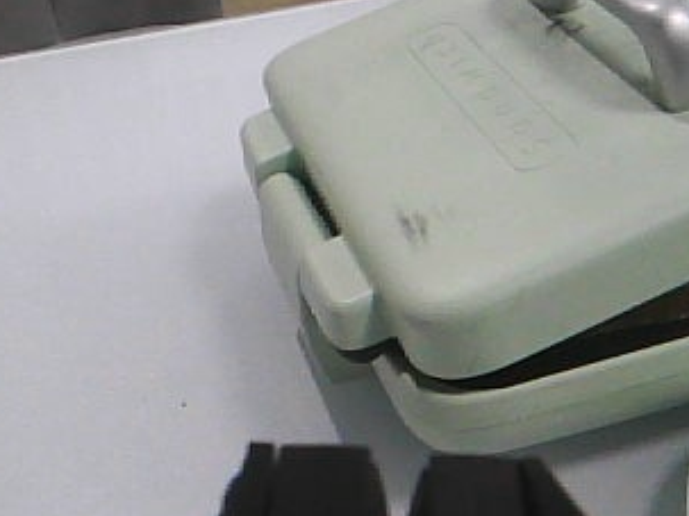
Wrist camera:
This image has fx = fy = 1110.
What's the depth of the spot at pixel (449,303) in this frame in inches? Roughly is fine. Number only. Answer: 15
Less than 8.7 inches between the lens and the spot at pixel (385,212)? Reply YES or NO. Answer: NO
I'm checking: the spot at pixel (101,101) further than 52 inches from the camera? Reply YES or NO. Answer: NO
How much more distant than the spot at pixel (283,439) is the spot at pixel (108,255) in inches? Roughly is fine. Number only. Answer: 6
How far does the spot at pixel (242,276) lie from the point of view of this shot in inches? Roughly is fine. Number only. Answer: 23
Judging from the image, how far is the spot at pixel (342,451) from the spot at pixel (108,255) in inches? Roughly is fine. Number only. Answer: 21
